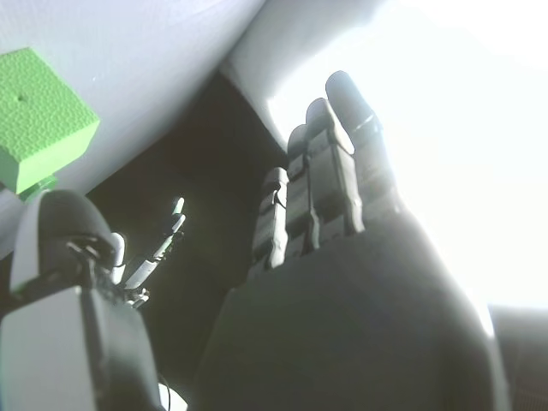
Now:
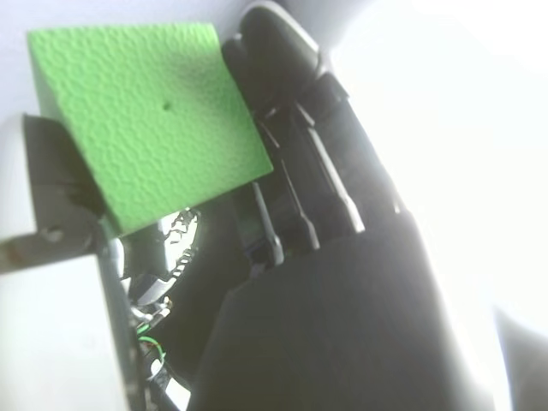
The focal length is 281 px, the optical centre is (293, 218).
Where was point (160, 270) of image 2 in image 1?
[146, 254]
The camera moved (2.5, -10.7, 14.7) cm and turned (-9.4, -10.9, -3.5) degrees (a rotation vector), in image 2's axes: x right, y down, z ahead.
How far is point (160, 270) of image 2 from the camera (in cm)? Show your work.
In image 1: (146, 254)
Lens distortion: small
Without the rotation = (146, 254) rotated by (9.4, 10.9, 3.5) degrees = (209, 200)
Disparity in y = 200 − 270 = -70 px
Pixels from centre = 200 − 218 = -18 px
Depth = (focal length × move down − pixels from centre × move ahead) ÷ disparity = (281 × (-10.7) − (-18) × 14.7) ÷ (-70) = (-3006.7 − (-264.6)) ÷ (-70) = -2742.1 ÷ (-70) = 39.2 cm
